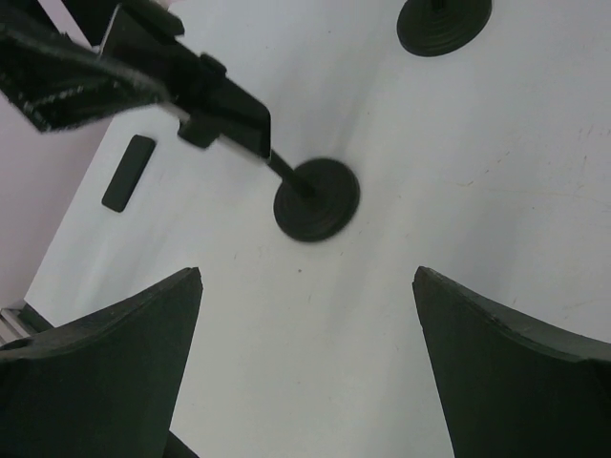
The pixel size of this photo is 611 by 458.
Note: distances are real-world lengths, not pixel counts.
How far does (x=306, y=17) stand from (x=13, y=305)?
2.662 feet

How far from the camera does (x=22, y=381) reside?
5.9cm

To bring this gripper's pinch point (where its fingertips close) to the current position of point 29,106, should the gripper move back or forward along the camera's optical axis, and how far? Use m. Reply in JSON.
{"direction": "forward", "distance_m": 0.075}

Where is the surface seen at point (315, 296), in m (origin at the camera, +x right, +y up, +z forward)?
(0.007, -0.074, 0.431)

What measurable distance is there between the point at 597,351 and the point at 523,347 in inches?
0.45

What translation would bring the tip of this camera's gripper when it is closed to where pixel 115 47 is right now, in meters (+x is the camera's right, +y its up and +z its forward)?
(-0.128, 0.140, 0.097)

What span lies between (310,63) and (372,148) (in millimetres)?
193

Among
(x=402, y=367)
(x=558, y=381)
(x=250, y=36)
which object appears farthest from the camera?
(x=250, y=36)

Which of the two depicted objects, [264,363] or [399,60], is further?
[399,60]

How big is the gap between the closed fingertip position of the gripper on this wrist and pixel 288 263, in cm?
31.4

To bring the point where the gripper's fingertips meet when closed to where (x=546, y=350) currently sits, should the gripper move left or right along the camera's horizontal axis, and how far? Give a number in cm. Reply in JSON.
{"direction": "right", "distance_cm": 4.4}

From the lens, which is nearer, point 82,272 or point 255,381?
point 255,381

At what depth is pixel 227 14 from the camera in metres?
0.697

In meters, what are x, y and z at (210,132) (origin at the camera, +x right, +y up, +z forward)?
(-0.078, 0.078, 0.291)

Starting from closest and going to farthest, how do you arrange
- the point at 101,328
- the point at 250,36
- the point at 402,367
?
the point at 101,328
the point at 402,367
the point at 250,36

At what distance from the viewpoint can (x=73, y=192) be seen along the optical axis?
0.815 meters

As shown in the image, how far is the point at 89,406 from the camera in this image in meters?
0.076

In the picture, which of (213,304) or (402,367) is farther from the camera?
(213,304)

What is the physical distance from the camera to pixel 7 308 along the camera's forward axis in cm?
76.3

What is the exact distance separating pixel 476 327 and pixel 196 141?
10.18 inches

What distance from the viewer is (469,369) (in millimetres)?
98

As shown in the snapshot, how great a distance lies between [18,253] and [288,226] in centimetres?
65.2

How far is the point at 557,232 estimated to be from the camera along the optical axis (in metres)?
0.334

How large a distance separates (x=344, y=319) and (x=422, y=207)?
0.147 metres

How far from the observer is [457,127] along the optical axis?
1.349ft

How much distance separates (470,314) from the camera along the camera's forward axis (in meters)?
0.096

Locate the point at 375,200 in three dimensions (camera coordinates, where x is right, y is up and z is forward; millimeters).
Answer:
(76, 35, 432)
